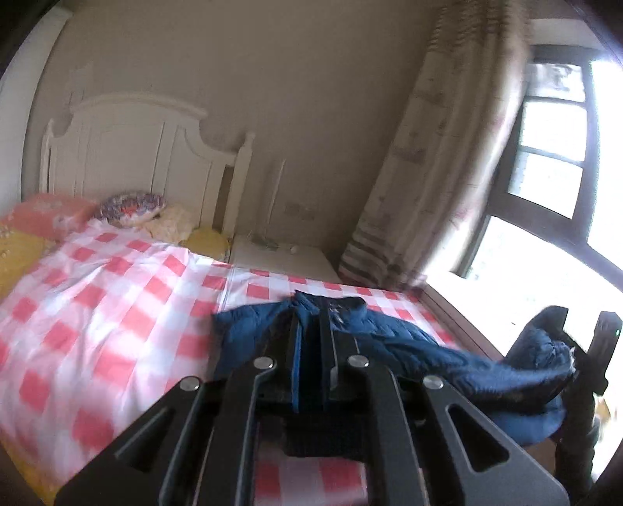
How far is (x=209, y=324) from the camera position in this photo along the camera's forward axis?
1.378 ft

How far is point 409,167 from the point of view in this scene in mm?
1029

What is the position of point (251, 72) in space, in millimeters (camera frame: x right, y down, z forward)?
(-310, -954, 960)

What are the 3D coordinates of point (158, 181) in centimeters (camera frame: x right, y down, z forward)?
(-80.8, -39.4, 104.6)

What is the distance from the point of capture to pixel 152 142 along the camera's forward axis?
0.952 m

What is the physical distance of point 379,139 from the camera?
1239mm

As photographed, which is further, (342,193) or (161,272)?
(342,193)

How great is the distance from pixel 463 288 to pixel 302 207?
37.42 inches

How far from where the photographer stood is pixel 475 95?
25.01 inches

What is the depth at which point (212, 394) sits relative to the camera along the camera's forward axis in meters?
0.066

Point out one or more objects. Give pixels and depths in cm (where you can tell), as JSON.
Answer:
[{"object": "pink-and-white checked cover", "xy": [117, 296], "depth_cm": 32.7}, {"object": "dark blue quilted jacket", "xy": [409, 343]}]

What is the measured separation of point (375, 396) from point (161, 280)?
51.9 centimetres

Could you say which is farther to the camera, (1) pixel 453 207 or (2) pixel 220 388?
(1) pixel 453 207

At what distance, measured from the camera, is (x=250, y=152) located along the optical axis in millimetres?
1106

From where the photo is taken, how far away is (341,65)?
1.022 metres

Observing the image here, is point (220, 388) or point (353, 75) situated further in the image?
point (353, 75)

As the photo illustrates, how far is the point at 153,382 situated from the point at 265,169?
3.766 feet

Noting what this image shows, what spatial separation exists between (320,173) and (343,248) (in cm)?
49.1
